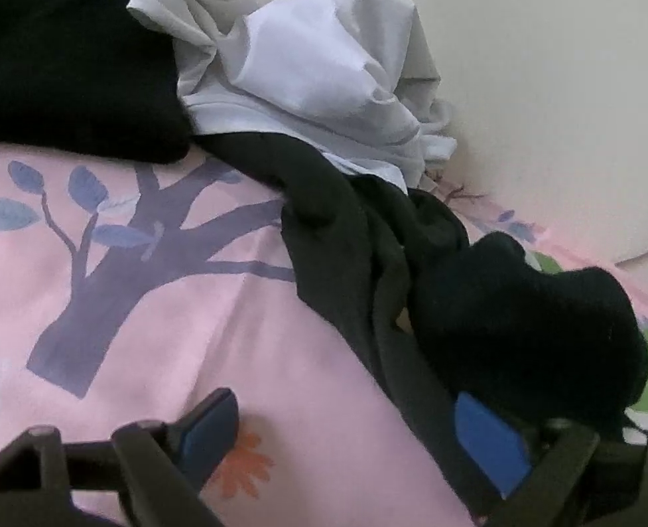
Find the distance between pixel column 160, row 372 and the camera. I need it in millimeters. Roughly is fine.
160 mm
Give me the direct distance from pixel column 570, row 48 to pixel column 160, row 372. I need it in millimeters. Roughly is fine.
461 mm
Which sits further from the lens, pixel column 437, row 347 or pixel column 404, row 86?
pixel column 404, row 86
Tell me if pixel column 422, row 350 is nearer to the camera than 280 mm. Reply YES or NO.
YES
Pixel column 313, row 405 is how far from the camera in millimeters? Roughly is fine.
181 mm
What depth does the camera see pixel column 570, row 48 at in millimeters? Roughly is fine.
408 mm
How far away from the viewer does pixel column 343, row 499 sit in millimeters? Roughly is fine.
153 mm
